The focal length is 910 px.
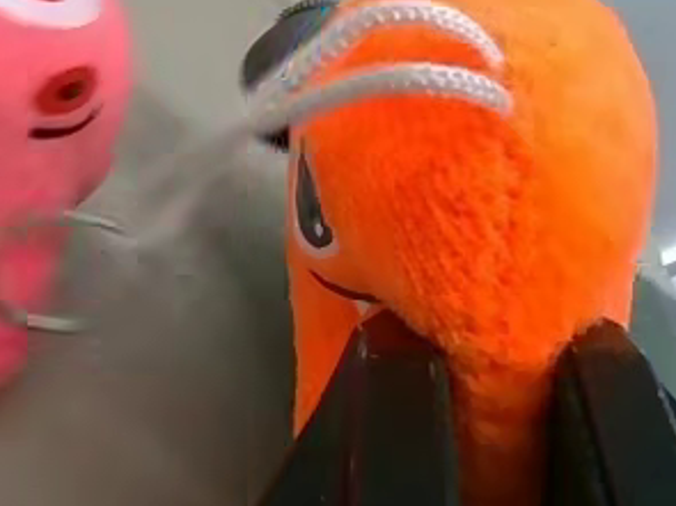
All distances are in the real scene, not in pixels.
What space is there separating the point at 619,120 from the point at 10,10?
0.094 m

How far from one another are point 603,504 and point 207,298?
0.170m

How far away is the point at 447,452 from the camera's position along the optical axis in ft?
0.224

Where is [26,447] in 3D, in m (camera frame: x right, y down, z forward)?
(-0.057, 0.036, 0.168)

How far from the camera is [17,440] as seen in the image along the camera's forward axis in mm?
167

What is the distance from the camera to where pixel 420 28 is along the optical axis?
0.270ft

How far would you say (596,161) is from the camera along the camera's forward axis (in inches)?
3.08

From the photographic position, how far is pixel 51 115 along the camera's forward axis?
14.4 centimetres

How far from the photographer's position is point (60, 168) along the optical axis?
0.491ft

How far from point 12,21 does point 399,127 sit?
3.16 inches

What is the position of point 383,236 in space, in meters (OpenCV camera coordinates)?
(0.004, -0.001, 0.081)

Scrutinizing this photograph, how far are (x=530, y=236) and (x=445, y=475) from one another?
2.2cm

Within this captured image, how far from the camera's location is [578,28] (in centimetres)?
8.4

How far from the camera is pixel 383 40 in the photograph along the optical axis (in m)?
0.085

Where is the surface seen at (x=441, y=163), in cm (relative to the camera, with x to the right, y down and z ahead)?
(0.9, -0.8, 7.8)

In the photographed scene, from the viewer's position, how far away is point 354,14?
87mm
